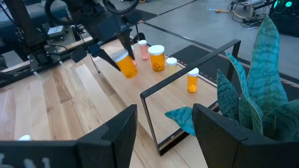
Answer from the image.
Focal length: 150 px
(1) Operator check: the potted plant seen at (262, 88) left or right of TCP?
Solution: right
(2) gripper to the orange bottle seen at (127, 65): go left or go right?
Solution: left
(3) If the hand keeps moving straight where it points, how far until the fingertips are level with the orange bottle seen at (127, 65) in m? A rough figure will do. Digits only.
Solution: 0.28
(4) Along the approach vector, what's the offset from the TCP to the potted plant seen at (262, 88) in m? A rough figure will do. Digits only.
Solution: 0.09
